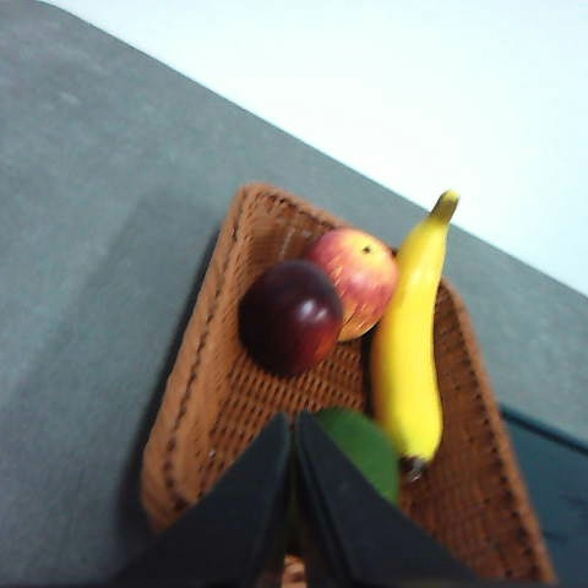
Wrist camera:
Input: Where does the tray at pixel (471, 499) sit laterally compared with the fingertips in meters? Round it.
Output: right by 0.10
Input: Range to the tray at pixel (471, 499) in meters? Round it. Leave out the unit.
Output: 0.30
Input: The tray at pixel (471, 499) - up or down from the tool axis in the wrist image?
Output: down
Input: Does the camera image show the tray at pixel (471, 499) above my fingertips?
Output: no
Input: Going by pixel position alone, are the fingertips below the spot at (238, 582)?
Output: no
